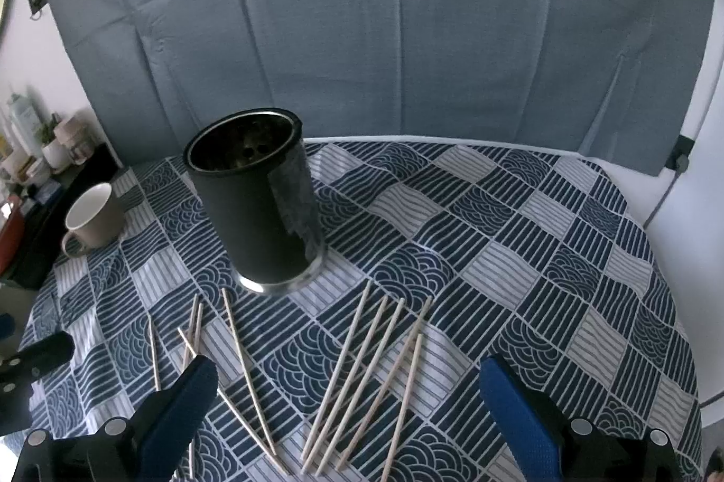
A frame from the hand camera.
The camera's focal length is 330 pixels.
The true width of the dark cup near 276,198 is 9.9 centimeters.
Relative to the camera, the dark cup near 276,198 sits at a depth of 26.2 centimeters.
